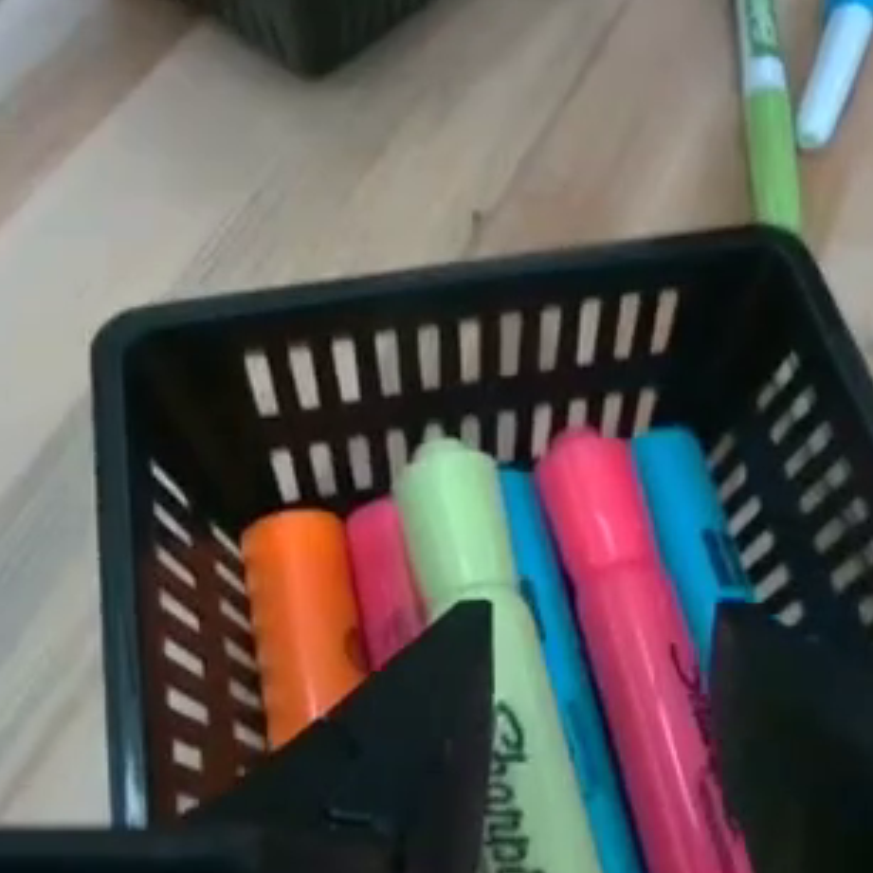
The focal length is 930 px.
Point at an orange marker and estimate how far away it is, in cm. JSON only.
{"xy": [294, 544], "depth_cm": 15.6}
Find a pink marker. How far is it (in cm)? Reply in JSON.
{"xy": [641, 644], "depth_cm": 14.3}
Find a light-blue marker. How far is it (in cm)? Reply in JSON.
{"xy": [533, 550], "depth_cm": 15.4}
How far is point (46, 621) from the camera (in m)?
0.167
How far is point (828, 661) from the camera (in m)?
0.088
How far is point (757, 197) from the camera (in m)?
0.222
